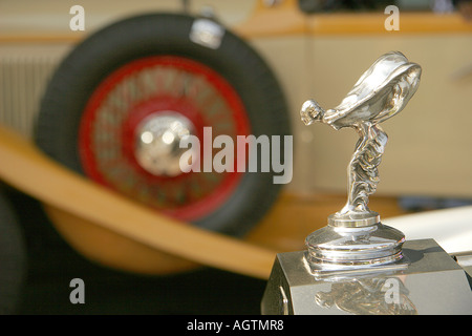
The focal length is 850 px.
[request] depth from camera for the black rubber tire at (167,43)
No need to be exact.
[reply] Around 2.45 metres.
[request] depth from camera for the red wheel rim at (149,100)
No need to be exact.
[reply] Around 2.53 metres.
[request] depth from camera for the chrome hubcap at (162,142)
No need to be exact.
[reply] Around 2.47 metres.
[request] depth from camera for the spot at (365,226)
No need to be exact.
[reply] Around 1.36 metres.
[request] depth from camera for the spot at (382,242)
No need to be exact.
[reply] Around 1.35 metres.
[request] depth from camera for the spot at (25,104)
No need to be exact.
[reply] Around 2.81 metres.
